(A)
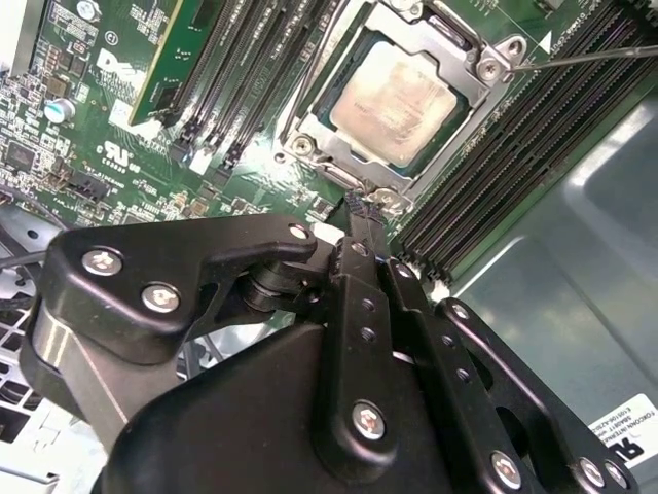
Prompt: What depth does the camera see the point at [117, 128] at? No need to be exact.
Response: Estimated at 18 centimeters.

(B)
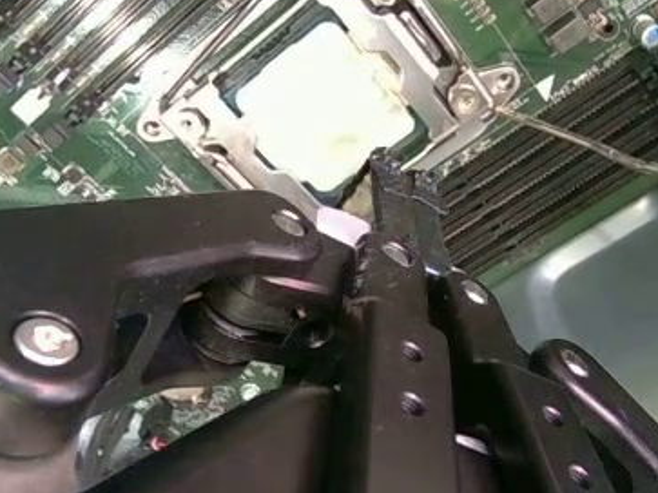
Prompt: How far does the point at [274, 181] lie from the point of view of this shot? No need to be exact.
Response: It's roughly 23 centimeters from the lens.

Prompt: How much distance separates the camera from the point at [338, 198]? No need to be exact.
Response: 23 centimeters, roughly.

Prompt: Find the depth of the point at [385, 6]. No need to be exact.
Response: Depth: 20 centimeters.

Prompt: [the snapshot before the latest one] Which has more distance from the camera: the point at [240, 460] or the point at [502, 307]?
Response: That's the point at [502, 307].

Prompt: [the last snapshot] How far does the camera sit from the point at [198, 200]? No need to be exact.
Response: Approximately 11 centimeters.

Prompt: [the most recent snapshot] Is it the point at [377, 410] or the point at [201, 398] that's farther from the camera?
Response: I think the point at [201, 398].

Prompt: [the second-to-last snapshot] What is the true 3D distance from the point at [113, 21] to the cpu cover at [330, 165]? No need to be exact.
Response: They're about 10 centimeters apart.

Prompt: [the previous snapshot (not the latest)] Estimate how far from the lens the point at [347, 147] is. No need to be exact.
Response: Estimated at 18 centimeters.

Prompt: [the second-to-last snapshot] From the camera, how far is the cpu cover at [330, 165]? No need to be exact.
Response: Roughly 19 centimeters.

